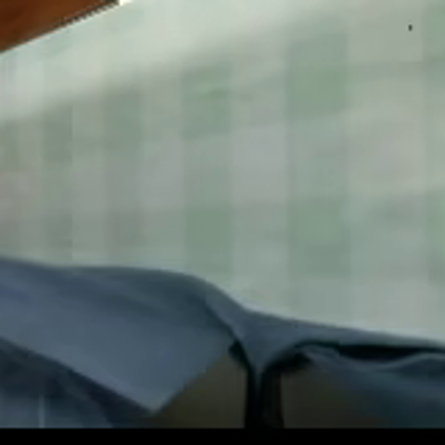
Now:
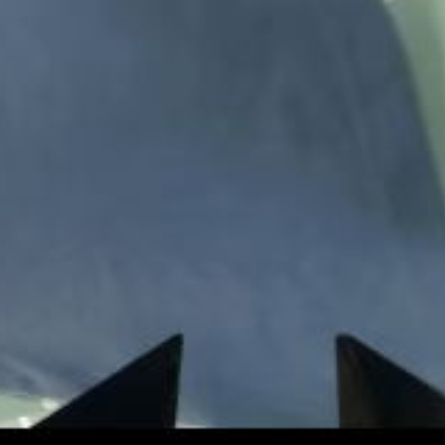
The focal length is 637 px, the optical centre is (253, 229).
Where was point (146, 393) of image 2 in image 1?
on the gripper
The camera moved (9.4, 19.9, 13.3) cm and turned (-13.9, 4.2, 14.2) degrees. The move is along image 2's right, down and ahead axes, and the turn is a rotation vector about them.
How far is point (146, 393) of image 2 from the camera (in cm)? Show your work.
Match in image 1: it moves with the camera, so can't triangulate
Depth ≈ 14.9 cm
